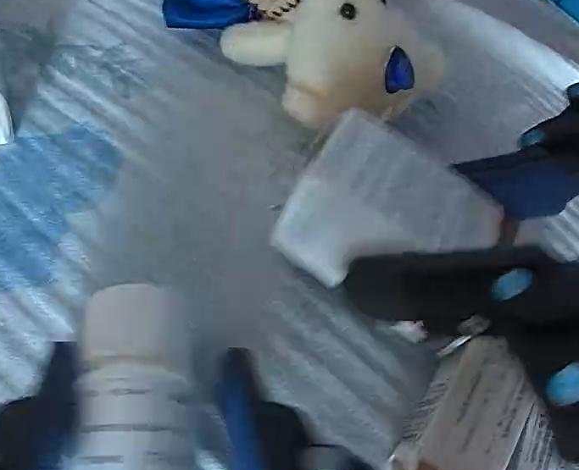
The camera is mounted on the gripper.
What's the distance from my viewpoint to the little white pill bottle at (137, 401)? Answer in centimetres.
9.7 cm

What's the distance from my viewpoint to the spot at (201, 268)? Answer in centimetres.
14.0 cm

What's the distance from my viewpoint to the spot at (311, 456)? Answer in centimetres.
8.5 cm

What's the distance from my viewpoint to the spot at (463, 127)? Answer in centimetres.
19.7 cm

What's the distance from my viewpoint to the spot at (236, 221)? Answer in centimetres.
15.0 cm

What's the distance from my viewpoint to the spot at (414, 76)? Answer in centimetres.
16.0 cm

